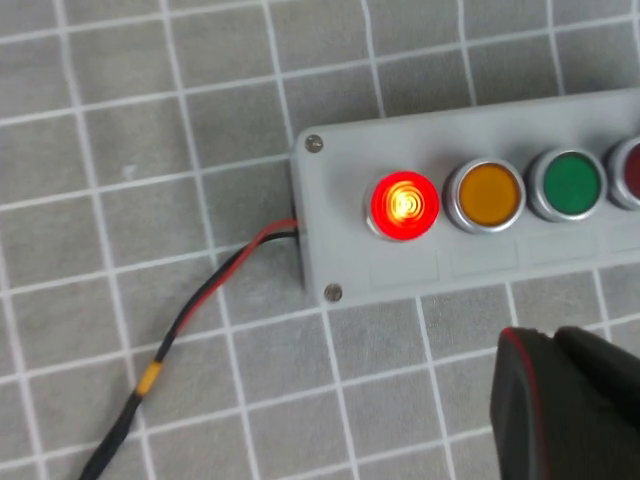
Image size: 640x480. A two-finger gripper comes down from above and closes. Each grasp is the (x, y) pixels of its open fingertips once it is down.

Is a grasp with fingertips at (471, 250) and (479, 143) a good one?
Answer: Yes

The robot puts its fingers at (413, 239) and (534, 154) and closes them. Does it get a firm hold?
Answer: No

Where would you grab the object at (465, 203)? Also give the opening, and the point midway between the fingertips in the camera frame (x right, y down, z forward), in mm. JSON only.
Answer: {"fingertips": [[465, 132], [493, 259]], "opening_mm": 51, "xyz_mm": [65, -20, 238]}

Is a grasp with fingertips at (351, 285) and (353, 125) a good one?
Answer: No

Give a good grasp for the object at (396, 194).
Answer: [[379, 147], [412, 266]]

